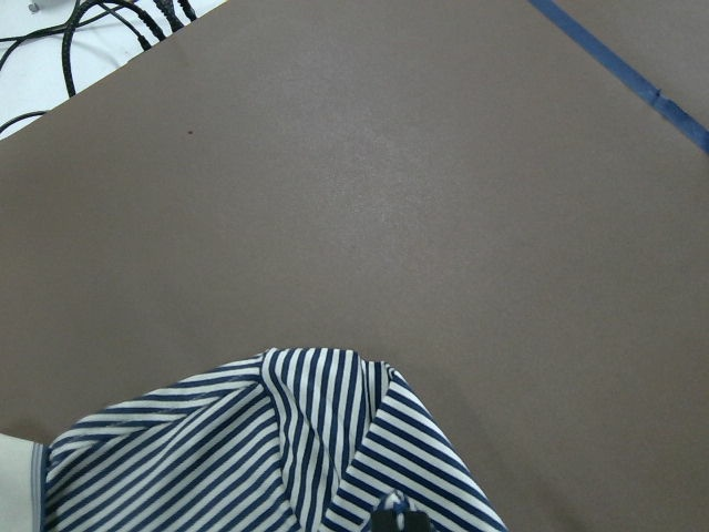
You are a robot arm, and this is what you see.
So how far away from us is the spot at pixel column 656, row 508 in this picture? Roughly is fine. 8 in
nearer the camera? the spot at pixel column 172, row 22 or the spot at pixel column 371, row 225 the spot at pixel column 371, row 225
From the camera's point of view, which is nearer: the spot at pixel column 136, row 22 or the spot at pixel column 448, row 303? the spot at pixel column 448, row 303
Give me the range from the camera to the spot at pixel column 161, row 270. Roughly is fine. 11 in
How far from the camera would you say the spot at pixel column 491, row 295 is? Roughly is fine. 10 in
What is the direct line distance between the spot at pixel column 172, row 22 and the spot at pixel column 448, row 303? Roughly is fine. 11 in
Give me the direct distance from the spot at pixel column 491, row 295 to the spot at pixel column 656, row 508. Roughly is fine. 4 in
